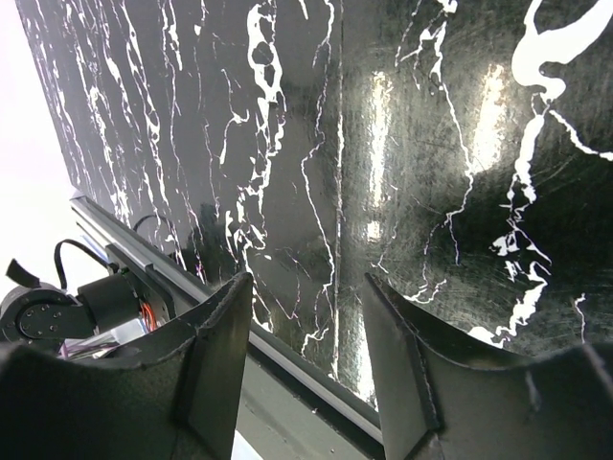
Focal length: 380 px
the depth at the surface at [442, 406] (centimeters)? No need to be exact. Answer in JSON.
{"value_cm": 6}
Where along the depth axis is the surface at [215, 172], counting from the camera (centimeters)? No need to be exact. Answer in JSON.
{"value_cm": 25}
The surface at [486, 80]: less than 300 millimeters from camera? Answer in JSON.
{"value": true}
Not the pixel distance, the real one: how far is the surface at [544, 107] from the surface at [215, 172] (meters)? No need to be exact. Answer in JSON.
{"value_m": 0.20}
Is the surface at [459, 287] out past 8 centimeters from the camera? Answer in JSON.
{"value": true}
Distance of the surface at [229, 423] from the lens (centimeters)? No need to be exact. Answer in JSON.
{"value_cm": 11}
